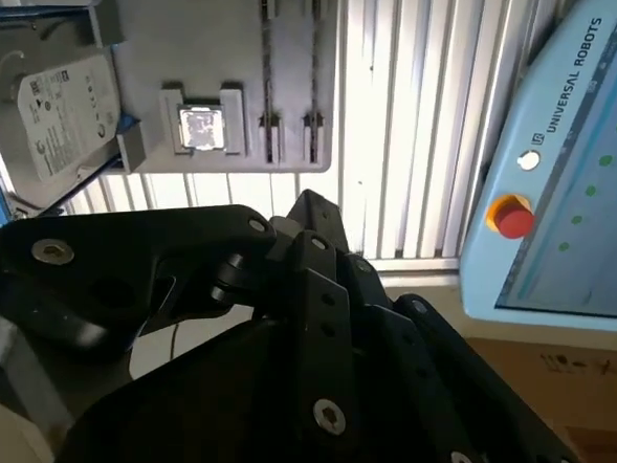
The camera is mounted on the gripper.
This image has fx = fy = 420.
Question: Length of the straight line joining the spot at column 541, row 20 and the spot at column 60, row 127?
[A] 23.2 cm
[B] 10.4 cm
[C] 15.5 cm
[D] 34.8 cm
Answer: D

Question: How far back is the spot at column 171, row 173 relative to the spot at column 418, row 393, as seen by the camera?
[A] 17.2 cm
[B] 29.5 cm
[C] 10.0 cm
[D] 50.8 cm
Answer: B

Question: From the camera's point of view, is the spot at column 541, row 20 or the spot at column 438, row 458 farther away?
[A] the spot at column 438, row 458
[B] the spot at column 541, row 20
Answer: B

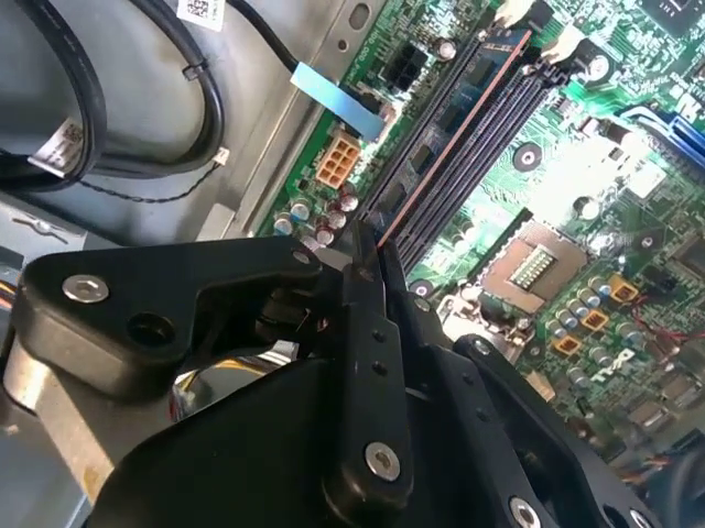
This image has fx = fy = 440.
Question: Length of the straight line joining the spot at column 502, row 452 and the spot at column 632, row 367?
[A] 33.7 cm
[B] 85.8 cm
[C] 53.8 cm
[D] 21.2 cm
Answer: D

Question: How far back is the spot at column 632, row 367 relative to the spot at column 188, row 246, as seen by the camera?
[A] 4.2 cm
[B] 14.7 cm
[C] 7.8 cm
Answer: B

Question: From the camera's point of view, is the spot at column 596, row 469 or the spot at column 45, row 123 farther away?
[A] the spot at column 596, row 469
[B] the spot at column 45, row 123
Answer: B

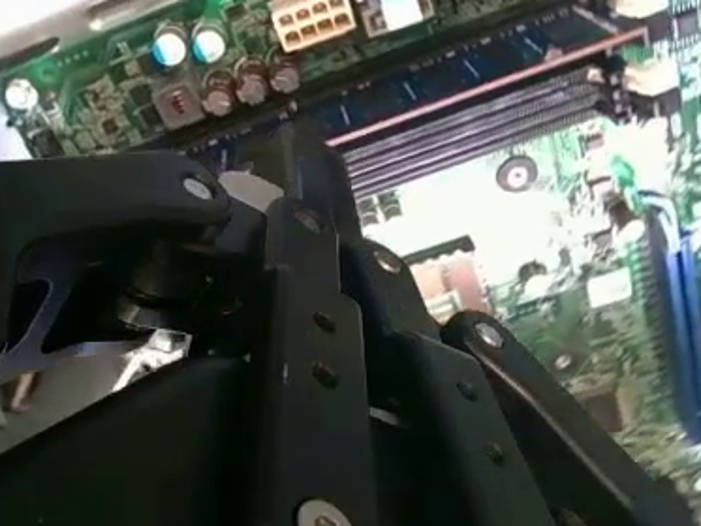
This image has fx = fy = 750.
Question: Length of the straight line joining the spot at column 151, row 389 and the spot at column 288, row 399?
Answer: 1.5 cm.

Question: How far back is the spot at column 40, row 44 relative to the spot at column 288, row 399, as seen by the camera?
[A] 5.0 cm
[B] 10.9 cm
[C] 23.8 cm
Answer: B

